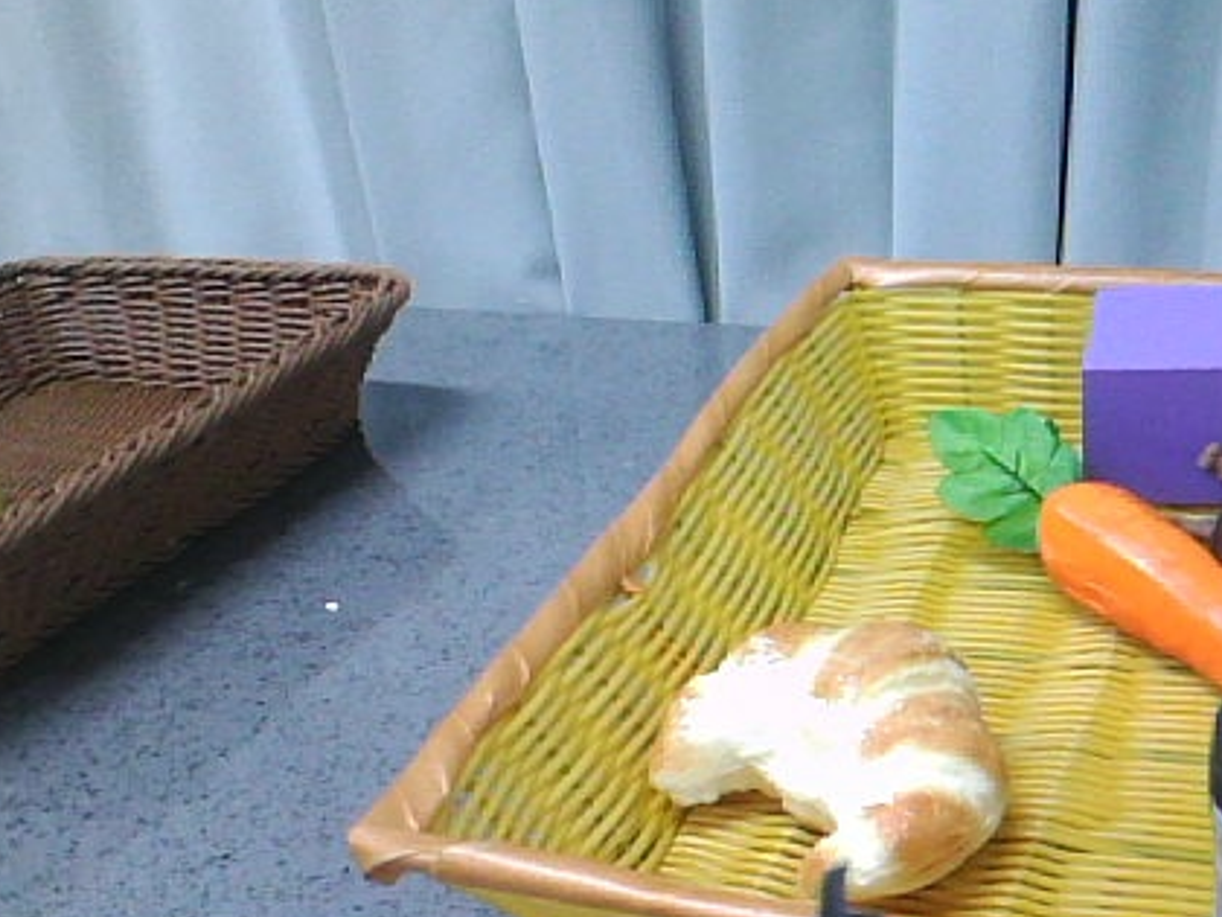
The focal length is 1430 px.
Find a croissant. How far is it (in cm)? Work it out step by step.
Pixel: (845, 720)
Opposite edges: (796, 820), (926, 630)
Size in pixels = √((926 - 796)² + (820 - 630)²) = 230 px
True size ≈ 6.2 cm
Distance = focal length × true size / size in pixels = 1430 × 6.2 / 230 = 38.5 cm
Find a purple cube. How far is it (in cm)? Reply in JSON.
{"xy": [1176, 347], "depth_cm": 51.1}
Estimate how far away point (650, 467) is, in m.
0.64
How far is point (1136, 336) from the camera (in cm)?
52.0
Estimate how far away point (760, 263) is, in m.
0.78
